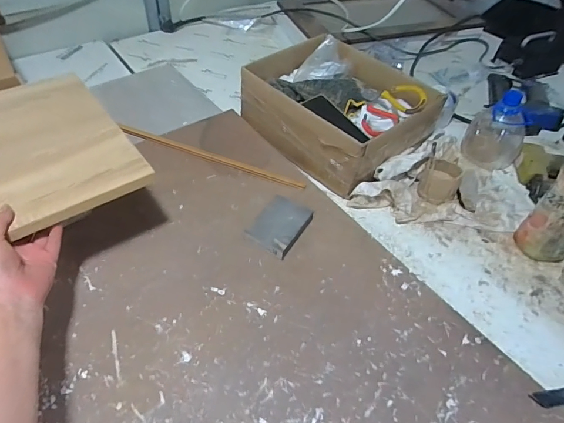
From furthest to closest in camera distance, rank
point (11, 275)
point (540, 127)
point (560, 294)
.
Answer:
point (540, 127) → point (560, 294) → point (11, 275)

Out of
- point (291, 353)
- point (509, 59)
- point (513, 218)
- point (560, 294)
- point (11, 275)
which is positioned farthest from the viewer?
point (509, 59)

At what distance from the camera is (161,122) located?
0.901 meters

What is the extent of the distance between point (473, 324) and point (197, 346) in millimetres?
375

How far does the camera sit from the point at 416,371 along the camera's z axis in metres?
0.469

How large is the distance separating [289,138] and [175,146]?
0.222m

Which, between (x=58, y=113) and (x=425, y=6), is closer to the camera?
(x=58, y=113)

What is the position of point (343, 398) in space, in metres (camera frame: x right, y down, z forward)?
(0.070, 0.216, 0.438)

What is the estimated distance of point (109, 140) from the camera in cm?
51.9

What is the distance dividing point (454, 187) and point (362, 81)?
0.302 meters

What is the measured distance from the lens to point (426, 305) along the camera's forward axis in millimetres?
531

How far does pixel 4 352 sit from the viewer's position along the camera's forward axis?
0.988 feet

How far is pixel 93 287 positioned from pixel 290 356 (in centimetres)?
28.7

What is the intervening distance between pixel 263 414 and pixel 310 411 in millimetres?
53

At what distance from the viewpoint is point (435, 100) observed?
701mm

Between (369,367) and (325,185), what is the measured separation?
329mm

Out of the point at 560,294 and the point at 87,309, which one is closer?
the point at 87,309

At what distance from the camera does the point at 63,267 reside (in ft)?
1.691

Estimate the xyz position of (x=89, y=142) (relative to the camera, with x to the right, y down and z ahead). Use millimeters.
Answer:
(-277, -99, 517)

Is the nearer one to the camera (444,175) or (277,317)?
(277,317)

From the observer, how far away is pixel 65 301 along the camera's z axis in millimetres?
489

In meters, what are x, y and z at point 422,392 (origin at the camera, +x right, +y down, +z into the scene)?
(0.163, 0.212, 0.452)

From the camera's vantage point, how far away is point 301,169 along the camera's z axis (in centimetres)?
71.4
